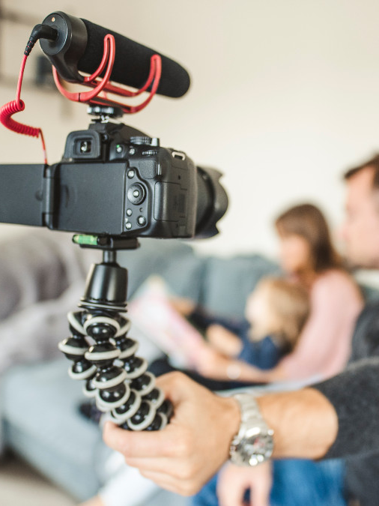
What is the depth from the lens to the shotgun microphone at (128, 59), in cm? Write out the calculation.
Opposite edges: (40, 39), (188, 88)
Real span across the line of sight ≈ 14.1 cm
Span in pixels = √((188 − 40)² + (88 − 39)²) = 156 px
Focal length ≈ 430 px
Distance from the camera = focal length × real span / span in pixels = 430 × 14.1 / 156 = 38.9 cm
